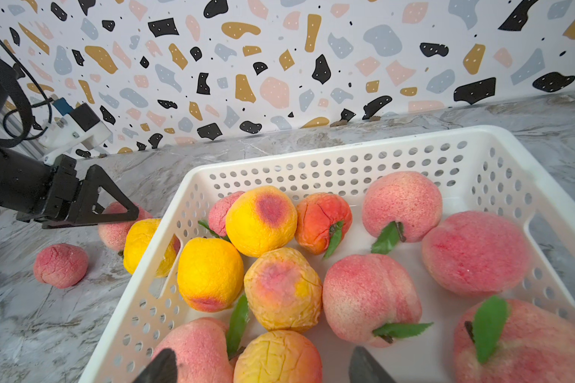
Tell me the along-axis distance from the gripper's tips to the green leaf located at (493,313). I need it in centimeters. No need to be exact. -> 4
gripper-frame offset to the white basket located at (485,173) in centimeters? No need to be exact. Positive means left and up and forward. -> (-22, 1, 18)
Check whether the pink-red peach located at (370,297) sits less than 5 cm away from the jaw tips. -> no
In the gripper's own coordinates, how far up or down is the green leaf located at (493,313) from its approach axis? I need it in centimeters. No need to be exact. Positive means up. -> -2
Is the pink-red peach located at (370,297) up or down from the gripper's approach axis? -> down
